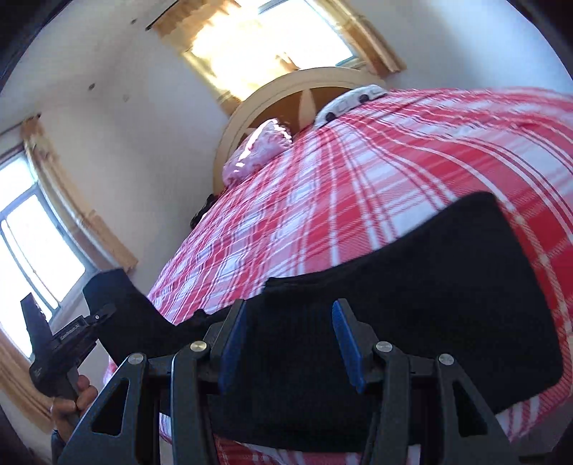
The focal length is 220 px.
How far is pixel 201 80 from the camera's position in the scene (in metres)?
1.473

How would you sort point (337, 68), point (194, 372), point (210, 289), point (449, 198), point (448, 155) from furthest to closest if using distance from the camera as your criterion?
point (337, 68)
point (210, 289)
point (448, 155)
point (449, 198)
point (194, 372)

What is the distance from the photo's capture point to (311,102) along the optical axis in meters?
1.533

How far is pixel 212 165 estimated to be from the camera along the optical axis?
1971 mm

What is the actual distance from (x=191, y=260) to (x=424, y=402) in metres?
0.715

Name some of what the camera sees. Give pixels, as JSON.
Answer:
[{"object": "pants", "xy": [412, 286]}]

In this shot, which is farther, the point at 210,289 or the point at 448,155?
the point at 210,289

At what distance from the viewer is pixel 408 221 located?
0.583 ft

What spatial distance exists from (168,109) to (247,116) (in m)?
0.877

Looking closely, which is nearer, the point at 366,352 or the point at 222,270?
the point at 366,352

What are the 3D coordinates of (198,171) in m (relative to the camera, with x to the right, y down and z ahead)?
(-0.918, -0.772, 2.004)

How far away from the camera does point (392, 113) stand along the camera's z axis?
643 millimetres

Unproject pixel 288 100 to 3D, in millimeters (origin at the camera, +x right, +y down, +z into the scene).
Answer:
(-5, -1219, 1540)

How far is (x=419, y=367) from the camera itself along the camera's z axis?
0.063 metres

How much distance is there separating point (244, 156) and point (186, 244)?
30.44 inches

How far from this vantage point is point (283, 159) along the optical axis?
1132 millimetres

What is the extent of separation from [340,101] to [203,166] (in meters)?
1.419

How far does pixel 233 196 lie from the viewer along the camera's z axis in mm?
1186
